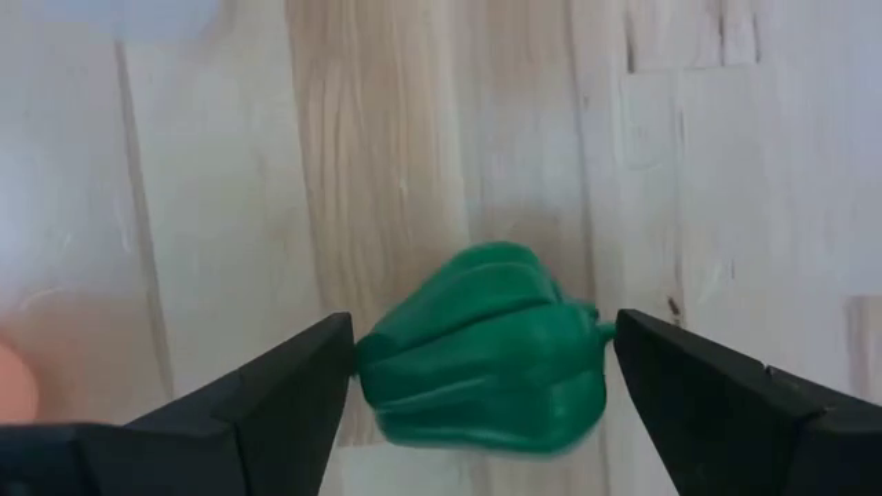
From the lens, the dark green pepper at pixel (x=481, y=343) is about 0.094 m away.
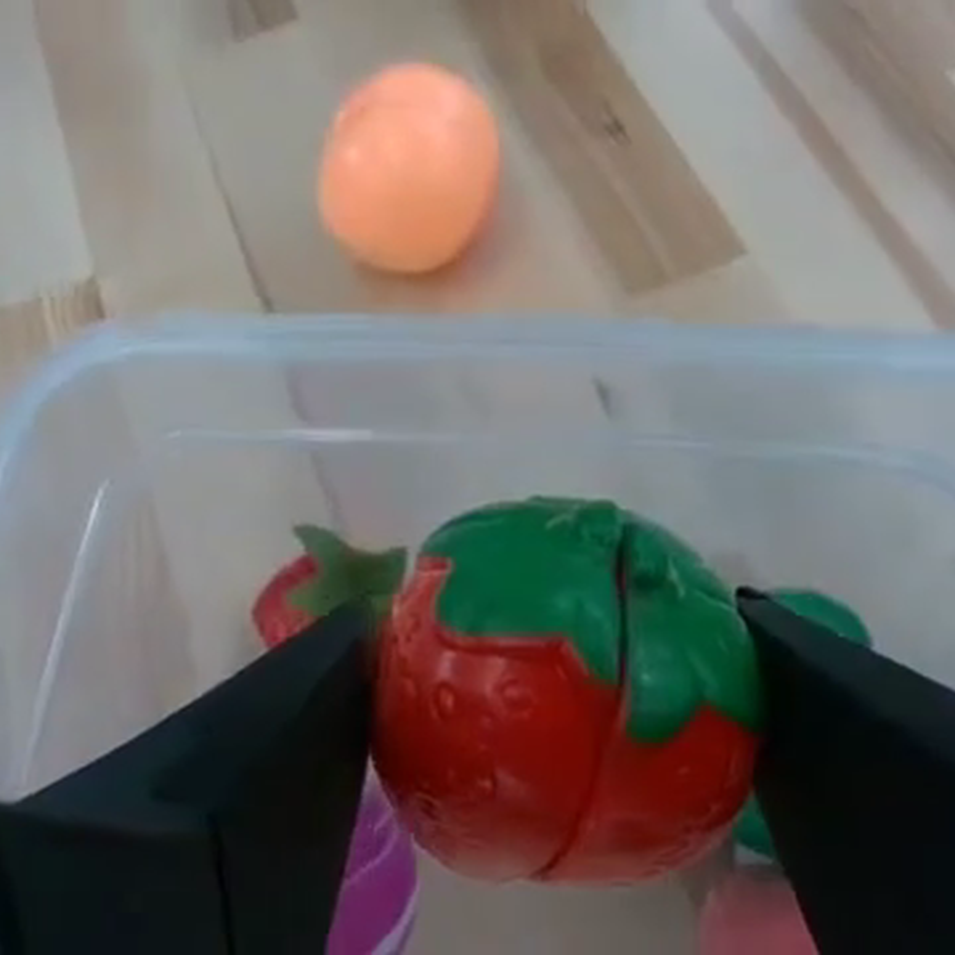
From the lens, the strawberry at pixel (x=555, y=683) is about 0.081 m away.
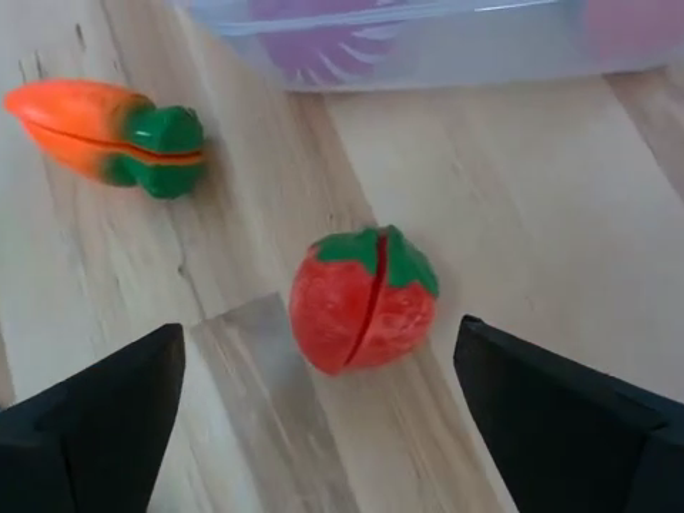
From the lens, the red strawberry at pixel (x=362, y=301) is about 0.127 m away.
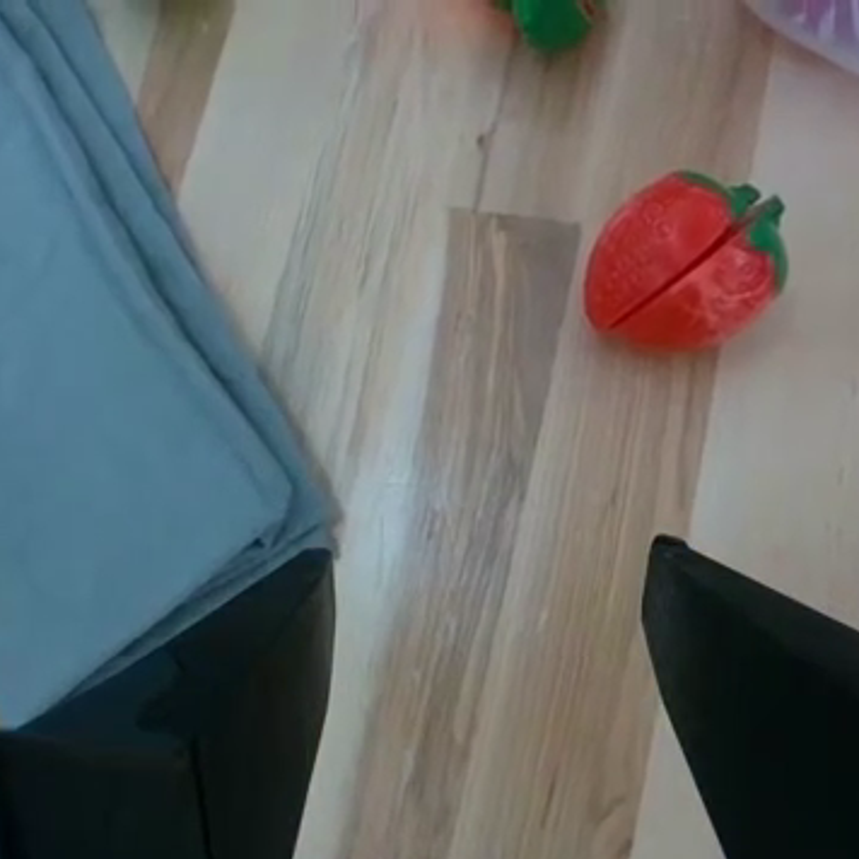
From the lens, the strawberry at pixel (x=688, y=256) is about 0.181 m away.
